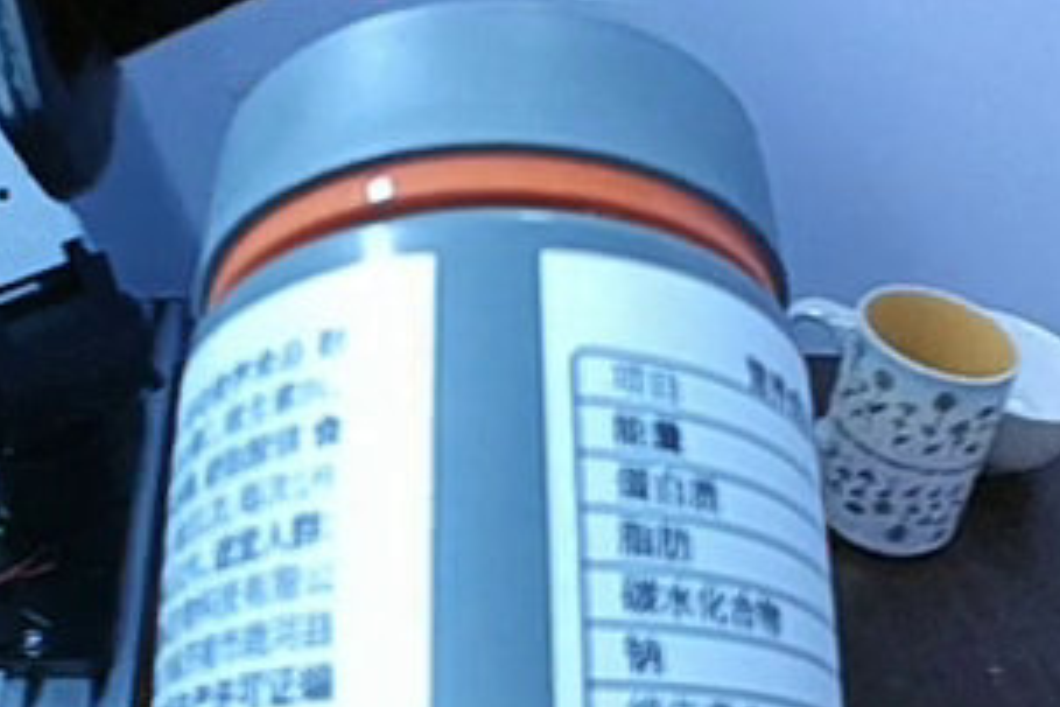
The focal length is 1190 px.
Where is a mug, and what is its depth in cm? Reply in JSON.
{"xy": [925, 386], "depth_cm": 53.3}
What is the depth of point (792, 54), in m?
0.682
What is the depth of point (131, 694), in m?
0.505
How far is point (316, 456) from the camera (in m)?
0.072
